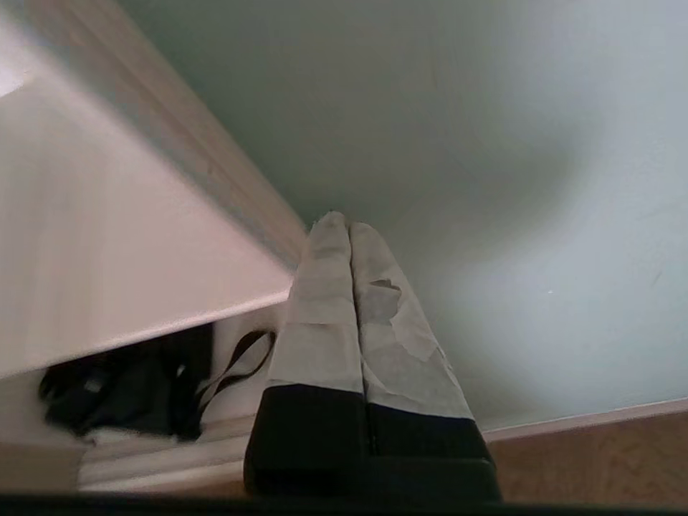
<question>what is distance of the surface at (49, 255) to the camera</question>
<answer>Around 52.0 centimeters.</answer>
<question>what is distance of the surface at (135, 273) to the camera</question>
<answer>Around 46.7 centimeters.</answer>
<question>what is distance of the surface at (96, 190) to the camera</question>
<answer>Around 54.0 centimeters.</answer>
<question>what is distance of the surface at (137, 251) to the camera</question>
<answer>Around 47.8 centimeters.</answer>
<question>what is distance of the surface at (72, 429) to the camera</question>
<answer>Around 86.3 centimeters.</answer>
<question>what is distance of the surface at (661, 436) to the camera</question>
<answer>Around 76.4 centimeters.</answer>
